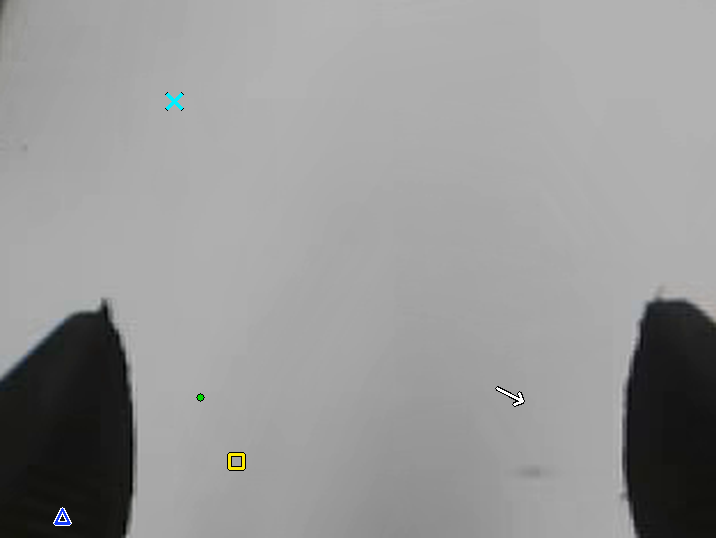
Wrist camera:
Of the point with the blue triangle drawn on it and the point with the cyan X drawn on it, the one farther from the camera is the point with the cyan X drawn on it.
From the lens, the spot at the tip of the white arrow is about 42.4 centimeters away.
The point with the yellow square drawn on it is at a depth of 39.9 centimeters.
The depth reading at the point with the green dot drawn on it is 40.6 centimeters.
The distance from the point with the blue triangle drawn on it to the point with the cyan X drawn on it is 36.7 centimeters.
